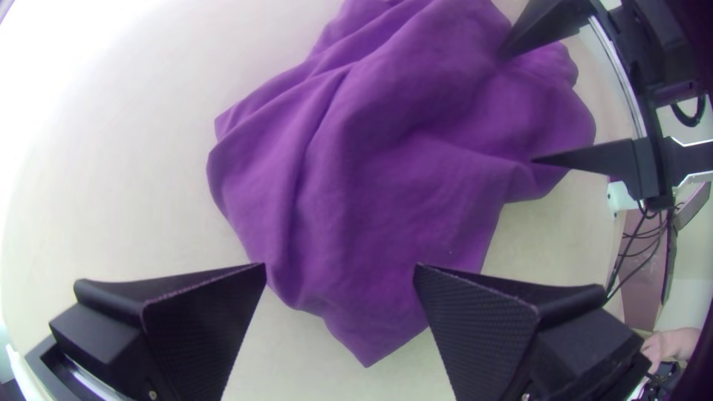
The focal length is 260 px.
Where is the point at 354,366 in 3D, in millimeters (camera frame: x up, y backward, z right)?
(-118, -161, 12)

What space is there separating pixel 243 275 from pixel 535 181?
0.558 feet

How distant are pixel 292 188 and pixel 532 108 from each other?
0.538 ft

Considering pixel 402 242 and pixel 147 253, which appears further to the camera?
pixel 147 253

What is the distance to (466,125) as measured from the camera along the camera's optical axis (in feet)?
0.395

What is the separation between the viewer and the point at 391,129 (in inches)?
4.17

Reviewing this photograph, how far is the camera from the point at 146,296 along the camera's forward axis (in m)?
0.044

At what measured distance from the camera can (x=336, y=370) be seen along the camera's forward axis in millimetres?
159

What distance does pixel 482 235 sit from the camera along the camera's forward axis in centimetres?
12.0

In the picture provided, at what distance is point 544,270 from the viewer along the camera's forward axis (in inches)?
7.24

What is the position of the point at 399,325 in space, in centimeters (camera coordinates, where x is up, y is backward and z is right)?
(-6.1, -11.7, 3.1)

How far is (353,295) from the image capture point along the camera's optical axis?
0.109 metres

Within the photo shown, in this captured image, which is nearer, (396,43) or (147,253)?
(396,43)

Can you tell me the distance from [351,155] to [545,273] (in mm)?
231

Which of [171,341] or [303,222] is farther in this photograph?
[303,222]

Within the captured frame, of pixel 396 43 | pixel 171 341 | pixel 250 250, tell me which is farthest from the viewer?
pixel 250 250

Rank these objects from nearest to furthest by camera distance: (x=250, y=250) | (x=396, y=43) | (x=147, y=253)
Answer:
1. (x=396, y=43)
2. (x=250, y=250)
3. (x=147, y=253)

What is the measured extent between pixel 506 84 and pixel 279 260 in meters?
0.178

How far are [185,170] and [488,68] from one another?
0.710 feet

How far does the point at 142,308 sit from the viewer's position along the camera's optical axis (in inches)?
1.53

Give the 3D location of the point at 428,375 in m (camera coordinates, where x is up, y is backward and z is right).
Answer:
(-0.139, -0.166, 0.073)

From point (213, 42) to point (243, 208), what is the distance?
156mm

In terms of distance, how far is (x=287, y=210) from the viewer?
0.114 meters
